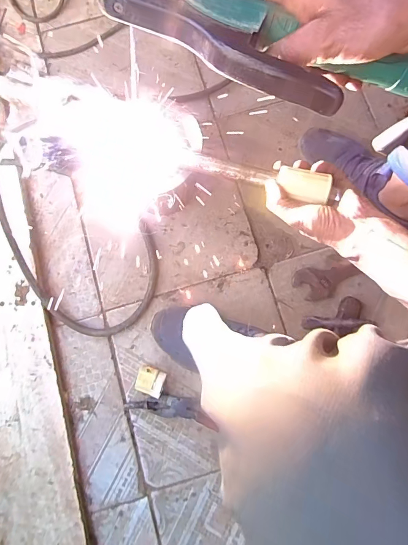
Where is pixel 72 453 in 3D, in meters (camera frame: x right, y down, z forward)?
(-0.213, 0.277, 0.624)

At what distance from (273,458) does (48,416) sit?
55.7cm

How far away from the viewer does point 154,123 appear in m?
0.657

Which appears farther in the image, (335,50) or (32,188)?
(32,188)

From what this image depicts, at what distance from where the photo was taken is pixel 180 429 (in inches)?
25.22

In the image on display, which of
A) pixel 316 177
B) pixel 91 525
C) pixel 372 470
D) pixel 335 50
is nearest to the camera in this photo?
pixel 372 470

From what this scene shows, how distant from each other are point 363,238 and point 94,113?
0.528 m

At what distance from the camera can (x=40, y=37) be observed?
66.1cm

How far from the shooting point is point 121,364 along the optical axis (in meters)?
0.643

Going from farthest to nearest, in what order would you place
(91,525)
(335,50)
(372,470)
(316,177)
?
1. (91,525)
2. (316,177)
3. (335,50)
4. (372,470)

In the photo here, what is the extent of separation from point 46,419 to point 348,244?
21.18 inches

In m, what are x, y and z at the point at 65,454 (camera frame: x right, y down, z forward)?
(-0.223, 0.279, 0.622)

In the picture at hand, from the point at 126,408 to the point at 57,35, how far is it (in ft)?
2.384

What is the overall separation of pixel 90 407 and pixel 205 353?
352 millimetres

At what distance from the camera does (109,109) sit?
2.114 ft

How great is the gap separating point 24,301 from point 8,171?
0.243 meters

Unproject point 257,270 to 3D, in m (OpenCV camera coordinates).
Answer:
(0.093, -0.012, 0.659)

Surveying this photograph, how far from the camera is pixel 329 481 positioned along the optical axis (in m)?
0.155

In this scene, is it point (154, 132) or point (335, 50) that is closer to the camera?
point (335, 50)

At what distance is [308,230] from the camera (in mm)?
423

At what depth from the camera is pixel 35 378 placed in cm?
62.7

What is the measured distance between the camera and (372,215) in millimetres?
400
